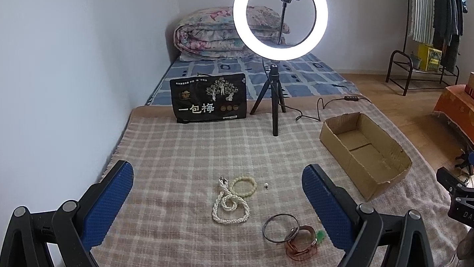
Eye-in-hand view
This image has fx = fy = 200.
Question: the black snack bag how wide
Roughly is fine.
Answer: 15 cm

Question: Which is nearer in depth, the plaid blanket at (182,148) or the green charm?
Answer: The green charm

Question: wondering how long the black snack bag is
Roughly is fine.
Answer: 24 cm

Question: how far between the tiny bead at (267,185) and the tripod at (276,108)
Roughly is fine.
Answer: 25 cm

